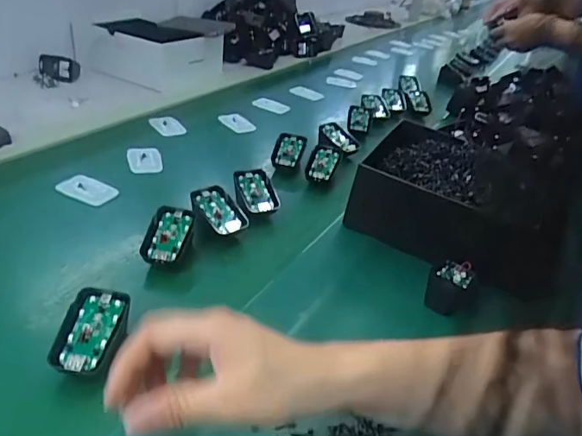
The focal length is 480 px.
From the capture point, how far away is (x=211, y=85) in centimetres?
95.6

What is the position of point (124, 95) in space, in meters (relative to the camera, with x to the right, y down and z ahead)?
(-0.307, -0.227, 0.886)

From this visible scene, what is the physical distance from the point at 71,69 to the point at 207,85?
0.249 meters

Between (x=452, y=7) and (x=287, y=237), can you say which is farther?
(x=452, y=7)

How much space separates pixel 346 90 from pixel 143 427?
967mm

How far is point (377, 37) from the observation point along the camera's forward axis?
5.284 ft

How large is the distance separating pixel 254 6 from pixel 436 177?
87.6 cm

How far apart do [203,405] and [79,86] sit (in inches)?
31.75

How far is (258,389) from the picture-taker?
0.260 meters

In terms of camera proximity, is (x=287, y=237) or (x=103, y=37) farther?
(x=103, y=37)

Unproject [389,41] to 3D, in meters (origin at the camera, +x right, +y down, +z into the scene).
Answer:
(0.332, -0.600, 1.622)

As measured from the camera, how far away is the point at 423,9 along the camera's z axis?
2.189 metres

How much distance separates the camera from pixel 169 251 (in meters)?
0.478

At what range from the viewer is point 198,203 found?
0.544 meters

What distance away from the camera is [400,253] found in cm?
57.3

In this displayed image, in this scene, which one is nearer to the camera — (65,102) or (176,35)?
(65,102)

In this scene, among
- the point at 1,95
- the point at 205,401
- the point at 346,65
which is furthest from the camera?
the point at 346,65

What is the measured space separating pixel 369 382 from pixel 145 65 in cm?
74.9

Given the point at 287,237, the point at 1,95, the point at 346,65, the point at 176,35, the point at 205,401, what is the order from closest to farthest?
the point at 205,401 < the point at 287,237 < the point at 1,95 < the point at 176,35 < the point at 346,65

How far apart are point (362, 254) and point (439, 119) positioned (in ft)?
1.791

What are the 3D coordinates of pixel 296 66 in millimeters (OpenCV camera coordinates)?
(14, -370, 1173)

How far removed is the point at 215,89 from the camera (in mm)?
960

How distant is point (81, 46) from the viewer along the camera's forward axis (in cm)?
89.9
